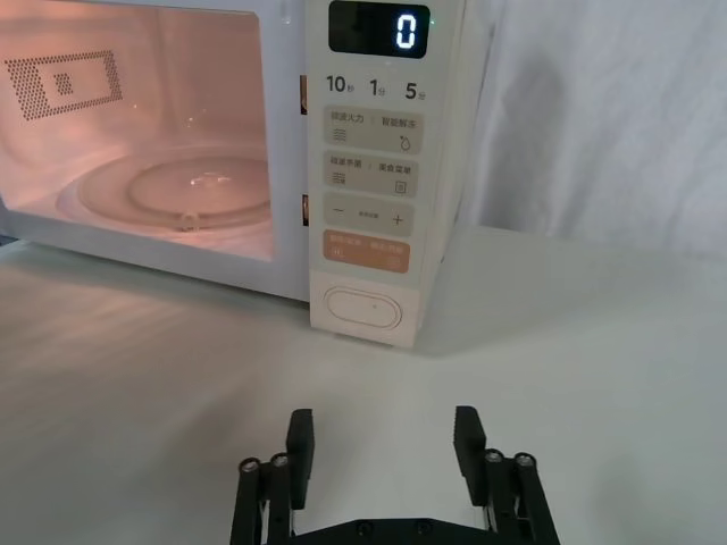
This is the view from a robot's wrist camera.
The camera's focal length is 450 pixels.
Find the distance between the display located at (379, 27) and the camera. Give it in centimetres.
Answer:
roughly 22.5 cm
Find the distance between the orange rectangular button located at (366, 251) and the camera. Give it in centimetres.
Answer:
roughly 29.5 cm
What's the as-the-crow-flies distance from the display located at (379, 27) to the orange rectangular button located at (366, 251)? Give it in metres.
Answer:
roughly 0.130 m
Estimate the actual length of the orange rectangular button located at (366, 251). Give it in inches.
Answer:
roughly 2.3 in
